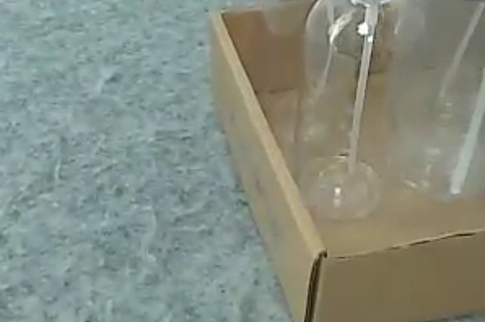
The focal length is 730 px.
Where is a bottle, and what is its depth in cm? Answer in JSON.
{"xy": [350, 20], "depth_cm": 27.6}
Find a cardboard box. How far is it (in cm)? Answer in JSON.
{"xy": [423, 261], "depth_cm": 26.0}
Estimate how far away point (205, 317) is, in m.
0.300
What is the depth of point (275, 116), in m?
0.388
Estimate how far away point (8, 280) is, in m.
0.326
